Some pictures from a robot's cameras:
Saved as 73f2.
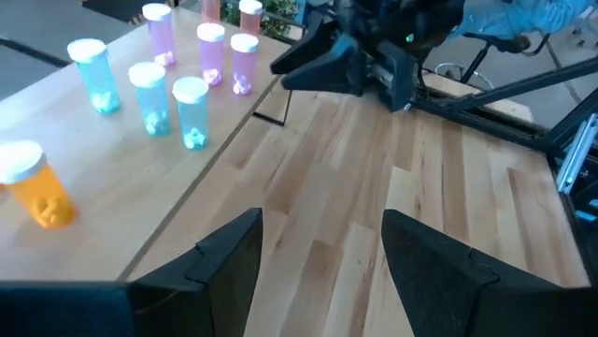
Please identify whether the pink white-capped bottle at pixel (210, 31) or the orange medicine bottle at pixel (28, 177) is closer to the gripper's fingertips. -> the orange medicine bottle
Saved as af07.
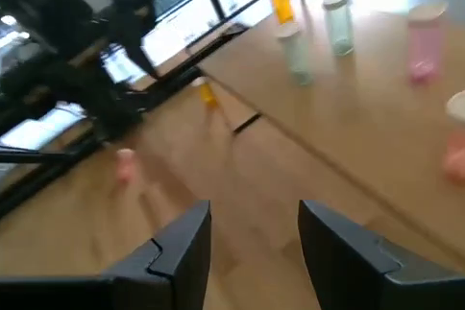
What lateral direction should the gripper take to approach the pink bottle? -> right
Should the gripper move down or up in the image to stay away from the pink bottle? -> down
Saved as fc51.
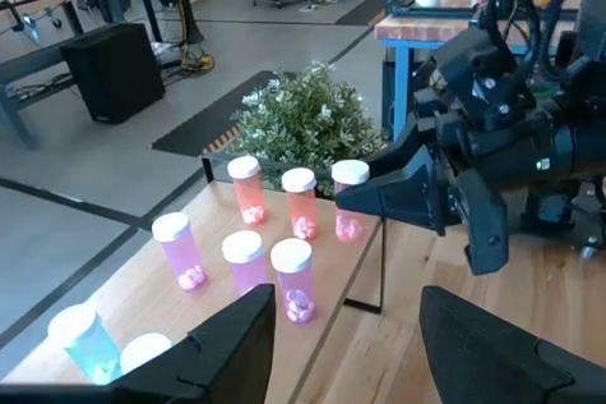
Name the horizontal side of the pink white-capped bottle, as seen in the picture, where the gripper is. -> right
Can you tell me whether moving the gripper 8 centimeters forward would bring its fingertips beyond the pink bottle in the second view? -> no
